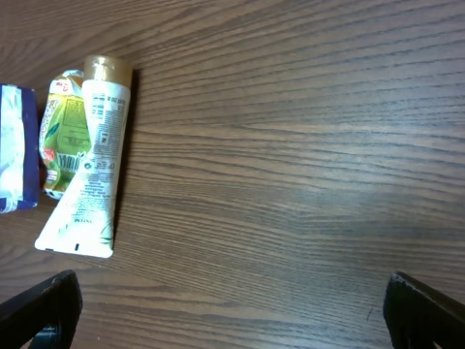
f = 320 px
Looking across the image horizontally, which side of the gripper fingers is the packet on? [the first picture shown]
Left
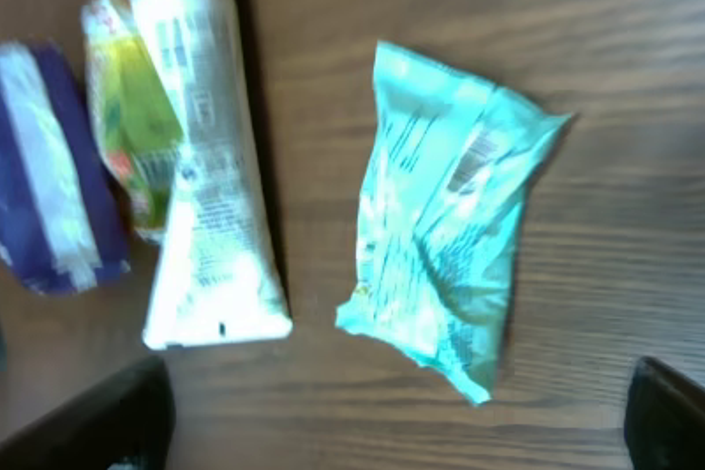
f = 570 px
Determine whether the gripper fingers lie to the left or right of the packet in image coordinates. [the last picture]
Left
